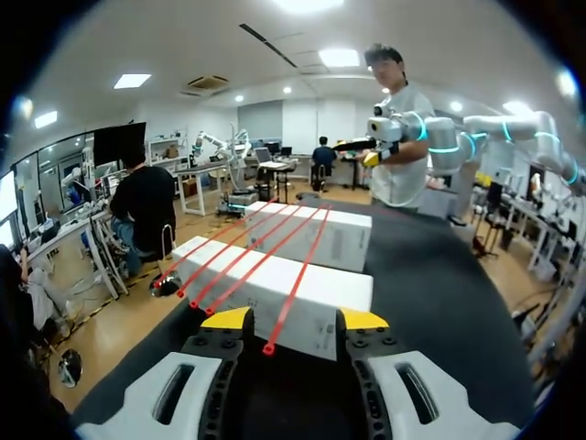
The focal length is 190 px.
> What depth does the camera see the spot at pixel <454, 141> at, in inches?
Approximately 14.9 in
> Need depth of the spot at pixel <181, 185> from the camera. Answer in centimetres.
Approximately 287.4 cm
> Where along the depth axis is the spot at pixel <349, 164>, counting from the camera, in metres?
Approximately 4.645 m
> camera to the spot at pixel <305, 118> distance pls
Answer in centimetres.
Approximately 478.7 cm
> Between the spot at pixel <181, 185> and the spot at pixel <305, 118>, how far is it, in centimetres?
Approximately 371.1 cm
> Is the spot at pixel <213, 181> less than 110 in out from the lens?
No
